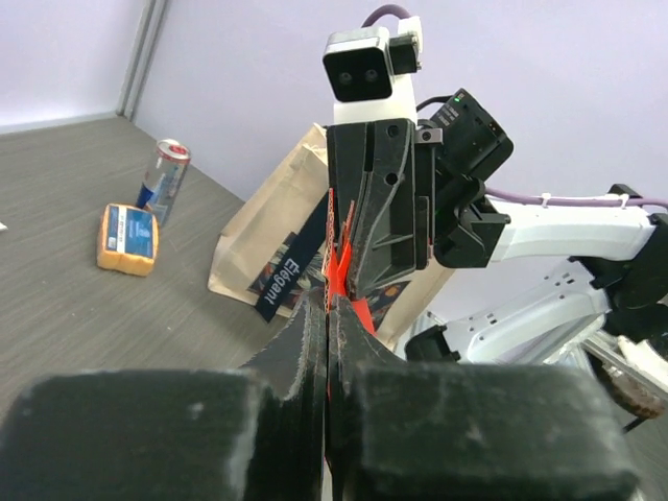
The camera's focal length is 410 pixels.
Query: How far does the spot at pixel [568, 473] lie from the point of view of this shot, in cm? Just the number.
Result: 3.0
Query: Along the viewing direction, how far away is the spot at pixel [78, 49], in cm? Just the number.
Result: 70.5
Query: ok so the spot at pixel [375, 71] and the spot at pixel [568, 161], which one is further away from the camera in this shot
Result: spot at pixel [568, 161]
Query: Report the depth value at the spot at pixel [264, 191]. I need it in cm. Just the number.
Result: 64.7
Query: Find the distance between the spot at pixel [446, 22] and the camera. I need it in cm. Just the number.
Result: 66.1
